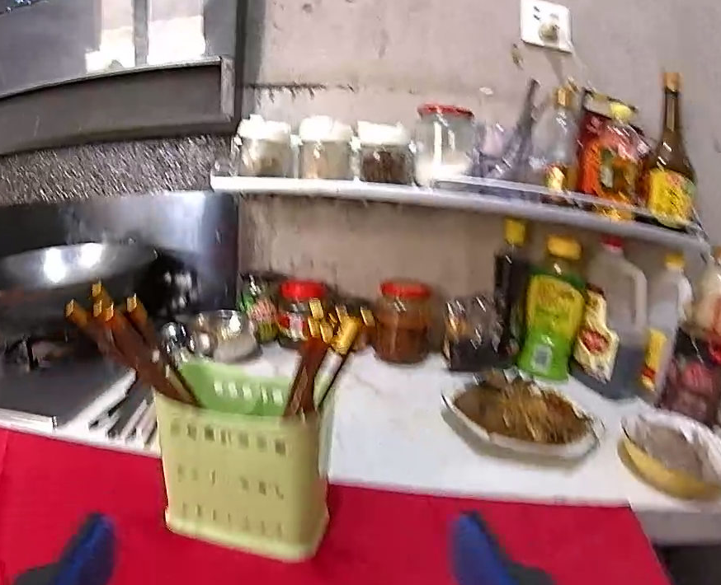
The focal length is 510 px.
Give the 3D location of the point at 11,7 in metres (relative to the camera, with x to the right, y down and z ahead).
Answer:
(-0.646, -0.621, 0.727)

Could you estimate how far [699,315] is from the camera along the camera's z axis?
0.67 meters

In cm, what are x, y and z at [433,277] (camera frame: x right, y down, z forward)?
(12.8, -2.9, 88.9)

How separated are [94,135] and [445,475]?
812mm

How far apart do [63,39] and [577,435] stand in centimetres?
106.4

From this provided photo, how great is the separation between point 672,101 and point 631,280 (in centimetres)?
31.7

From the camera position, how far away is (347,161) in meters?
0.77

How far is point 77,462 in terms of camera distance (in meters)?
0.46

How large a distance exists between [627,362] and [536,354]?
0.534ft

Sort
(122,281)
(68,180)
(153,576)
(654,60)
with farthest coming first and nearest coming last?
(68,180) > (654,60) > (122,281) > (153,576)

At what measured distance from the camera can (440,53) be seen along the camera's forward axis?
31.43 inches

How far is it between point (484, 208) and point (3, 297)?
686 millimetres

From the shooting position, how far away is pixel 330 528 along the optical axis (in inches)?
16.57

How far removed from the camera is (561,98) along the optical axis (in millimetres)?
726

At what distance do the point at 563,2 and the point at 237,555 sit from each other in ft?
3.17

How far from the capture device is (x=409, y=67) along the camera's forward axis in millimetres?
808

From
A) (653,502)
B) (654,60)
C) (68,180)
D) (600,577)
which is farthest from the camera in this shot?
(68,180)

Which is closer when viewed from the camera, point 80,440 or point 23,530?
point 23,530

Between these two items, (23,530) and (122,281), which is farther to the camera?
(122,281)

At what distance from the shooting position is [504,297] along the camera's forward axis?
0.83 metres

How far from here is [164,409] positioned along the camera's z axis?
36.7 centimetres

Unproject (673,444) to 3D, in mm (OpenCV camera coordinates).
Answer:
(421, 174, 557)
